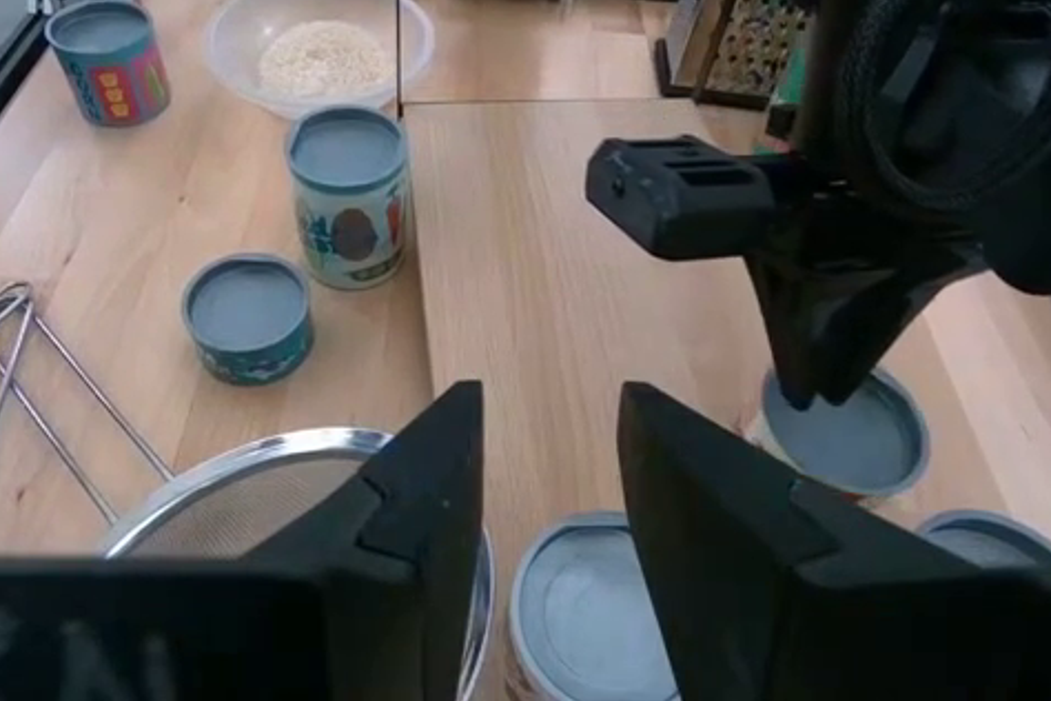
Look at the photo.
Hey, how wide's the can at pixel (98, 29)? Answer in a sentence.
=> It measures about 59 mm.
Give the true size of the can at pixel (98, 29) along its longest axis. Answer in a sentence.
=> I'd put the can at pixel (98, 29) at 83 mm.
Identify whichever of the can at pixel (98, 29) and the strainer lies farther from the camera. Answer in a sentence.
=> The can sits farther back.
